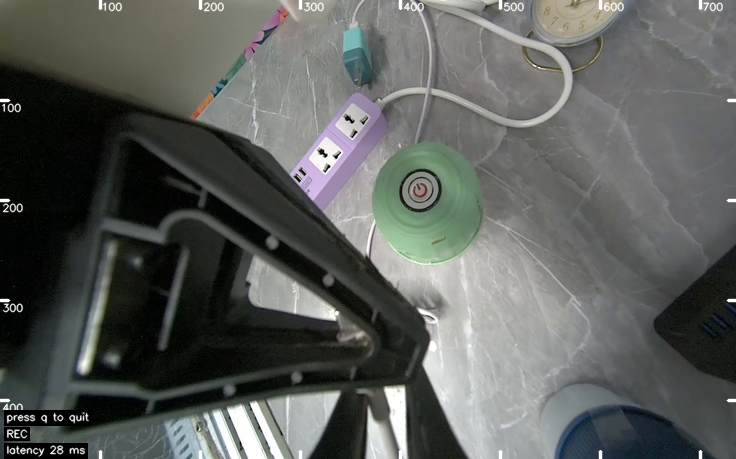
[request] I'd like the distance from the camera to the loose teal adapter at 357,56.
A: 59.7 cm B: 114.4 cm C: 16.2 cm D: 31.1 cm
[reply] D
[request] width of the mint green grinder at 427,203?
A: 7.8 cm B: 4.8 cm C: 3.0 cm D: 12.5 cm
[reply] A
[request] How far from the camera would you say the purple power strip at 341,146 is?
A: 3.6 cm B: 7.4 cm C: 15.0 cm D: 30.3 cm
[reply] D
